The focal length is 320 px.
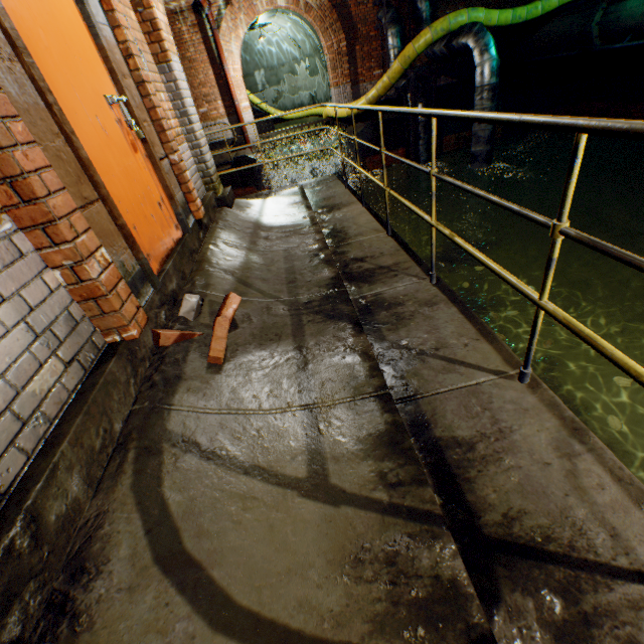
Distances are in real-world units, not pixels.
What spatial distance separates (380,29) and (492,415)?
13642mm

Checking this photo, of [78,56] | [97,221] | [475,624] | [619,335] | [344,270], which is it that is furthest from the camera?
[619,335]

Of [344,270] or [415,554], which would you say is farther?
[344,270]

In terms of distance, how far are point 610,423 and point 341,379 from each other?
2.55 metres

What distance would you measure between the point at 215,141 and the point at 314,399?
44.3 ft

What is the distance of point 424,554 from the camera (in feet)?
3.99

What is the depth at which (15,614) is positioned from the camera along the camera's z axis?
0.94 metres

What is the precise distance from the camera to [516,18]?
9094 mm

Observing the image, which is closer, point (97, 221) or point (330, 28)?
point (97, 221)

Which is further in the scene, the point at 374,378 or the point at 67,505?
the point at 374,378

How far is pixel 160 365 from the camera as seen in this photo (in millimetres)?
1918

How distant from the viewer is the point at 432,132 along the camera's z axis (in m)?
2.20

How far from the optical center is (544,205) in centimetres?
1345

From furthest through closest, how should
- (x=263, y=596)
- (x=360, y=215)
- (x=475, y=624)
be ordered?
1. (x=360, y=215)
2. (x=263, y=596)
3. (x=475, y=624)

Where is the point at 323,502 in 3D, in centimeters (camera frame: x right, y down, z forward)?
(1, 79, 141)

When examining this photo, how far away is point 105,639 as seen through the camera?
3.19 ft

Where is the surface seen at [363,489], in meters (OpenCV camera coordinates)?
(0.19, 0.75, 1.44)

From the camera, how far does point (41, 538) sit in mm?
1066

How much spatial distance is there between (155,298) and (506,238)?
1417 cm

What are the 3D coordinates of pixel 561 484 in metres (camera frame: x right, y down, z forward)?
(1.05, 0.71, 1.41)

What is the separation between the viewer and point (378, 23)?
11.2 m

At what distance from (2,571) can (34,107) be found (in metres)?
1.92

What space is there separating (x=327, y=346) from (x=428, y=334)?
0.75m
